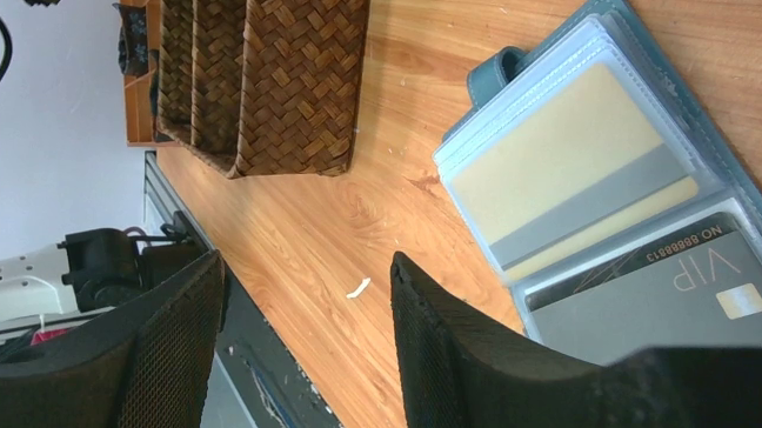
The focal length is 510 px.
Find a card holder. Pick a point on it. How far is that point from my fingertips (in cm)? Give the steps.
Where the fingertips would meet: at (305, 261), depth: about 14.9 cm
Card holder: at (588, 165), depth: about 18.3 cm
Forward = object depth - fingertip depth = 18.3 - 14.9 = 3.4 cm
Right of the fingertips: about 10.2 cm
Down from the fingertips: about -3.0 cm
Total distance = sqrt(forward^2 + right^2 + down^2) = sqrt(3.4^2 + 10.2^2 + (-3.0)^2) = 11.2 cm
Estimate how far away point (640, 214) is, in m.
0.173
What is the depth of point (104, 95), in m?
0.789
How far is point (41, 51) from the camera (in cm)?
72.0
